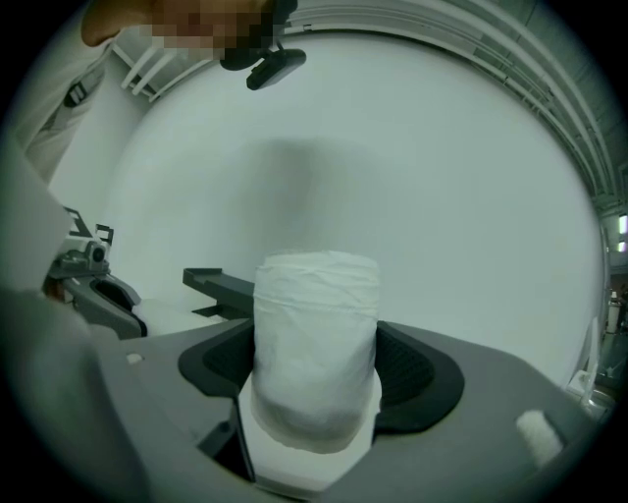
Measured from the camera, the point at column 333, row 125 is 0.27 m away.
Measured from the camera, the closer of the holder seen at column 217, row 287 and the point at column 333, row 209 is the holder seen at column 217, row 287.
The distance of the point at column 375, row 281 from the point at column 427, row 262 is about 0.21 m.
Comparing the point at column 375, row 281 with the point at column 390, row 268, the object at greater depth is the point at column 390, row 268.
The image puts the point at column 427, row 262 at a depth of 0.21 m.
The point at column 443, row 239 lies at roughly 0.21 m from the camera.
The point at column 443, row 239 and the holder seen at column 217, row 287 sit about 0.36 m from each other.
